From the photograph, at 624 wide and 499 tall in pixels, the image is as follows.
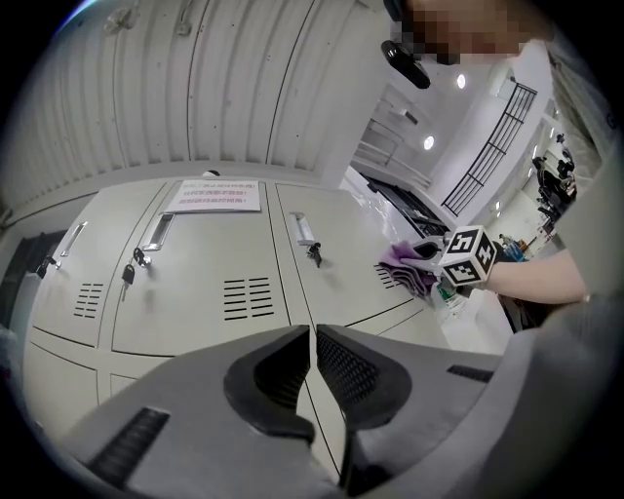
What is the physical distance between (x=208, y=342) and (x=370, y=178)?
4578mm

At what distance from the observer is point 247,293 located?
0.199m

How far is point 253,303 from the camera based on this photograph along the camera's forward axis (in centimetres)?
19.3

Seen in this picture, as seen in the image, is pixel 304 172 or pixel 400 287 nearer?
pixel 400 287

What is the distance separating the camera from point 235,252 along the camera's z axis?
0.236 metres

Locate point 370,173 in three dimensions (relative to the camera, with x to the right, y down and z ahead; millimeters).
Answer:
(1652, -2134, 3697)

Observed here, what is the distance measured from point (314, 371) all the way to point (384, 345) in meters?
0.142

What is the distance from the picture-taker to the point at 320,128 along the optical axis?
1164 mm

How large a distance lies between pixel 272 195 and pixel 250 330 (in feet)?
1.085

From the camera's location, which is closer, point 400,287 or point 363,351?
point 363,351

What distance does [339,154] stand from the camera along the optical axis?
118.1 cm

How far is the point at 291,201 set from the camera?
384 mm

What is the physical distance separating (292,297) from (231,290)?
0.300 ft

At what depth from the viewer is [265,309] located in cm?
19.4

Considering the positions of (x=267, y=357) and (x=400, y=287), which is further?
(x=400, y=287)

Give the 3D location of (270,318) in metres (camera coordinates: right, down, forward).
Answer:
(-0.057, 0.094, 0.188)

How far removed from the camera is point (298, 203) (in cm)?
39.0

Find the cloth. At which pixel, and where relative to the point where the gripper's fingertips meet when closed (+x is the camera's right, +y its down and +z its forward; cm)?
(407, 269), offset (21.4, -0.8, 19.9)
